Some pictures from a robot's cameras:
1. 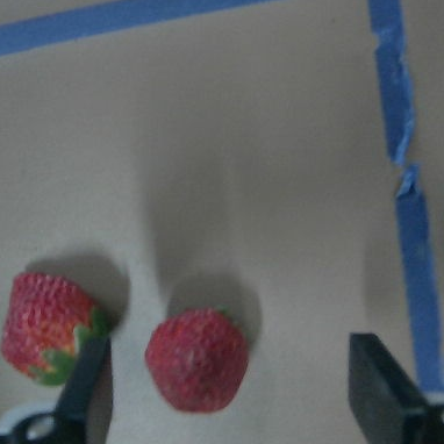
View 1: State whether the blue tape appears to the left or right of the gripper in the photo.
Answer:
right
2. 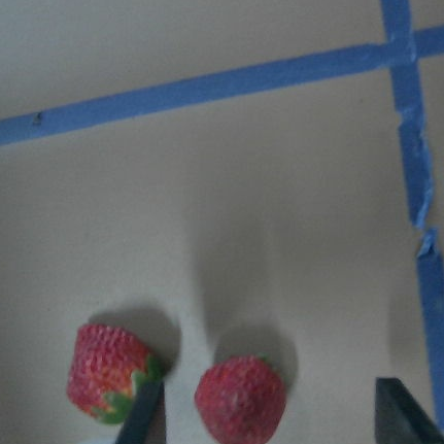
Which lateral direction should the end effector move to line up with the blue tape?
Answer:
right
